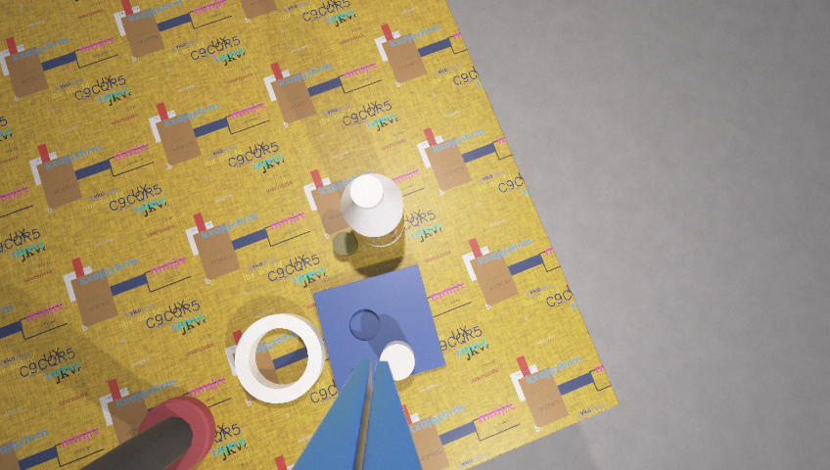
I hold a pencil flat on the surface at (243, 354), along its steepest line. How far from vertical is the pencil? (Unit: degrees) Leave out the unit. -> 89
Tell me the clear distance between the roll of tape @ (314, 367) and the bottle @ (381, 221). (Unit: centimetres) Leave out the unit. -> 13.1
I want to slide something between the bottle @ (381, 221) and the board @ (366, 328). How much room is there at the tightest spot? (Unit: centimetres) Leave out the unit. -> 3.6
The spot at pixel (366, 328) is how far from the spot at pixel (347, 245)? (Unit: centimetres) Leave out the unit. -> 11.5
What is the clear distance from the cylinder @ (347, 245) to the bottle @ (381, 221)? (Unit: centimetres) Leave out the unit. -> 0.6
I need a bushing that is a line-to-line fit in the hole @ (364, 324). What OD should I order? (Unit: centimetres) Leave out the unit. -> 4.1
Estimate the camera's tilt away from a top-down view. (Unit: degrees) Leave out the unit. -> 7
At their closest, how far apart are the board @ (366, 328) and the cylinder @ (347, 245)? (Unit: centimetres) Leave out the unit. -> 3.6
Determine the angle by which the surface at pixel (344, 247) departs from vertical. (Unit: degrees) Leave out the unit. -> 90
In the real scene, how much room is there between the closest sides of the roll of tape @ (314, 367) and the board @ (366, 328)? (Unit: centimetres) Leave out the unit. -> 0.5
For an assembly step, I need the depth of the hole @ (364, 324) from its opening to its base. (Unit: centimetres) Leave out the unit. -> 1.2
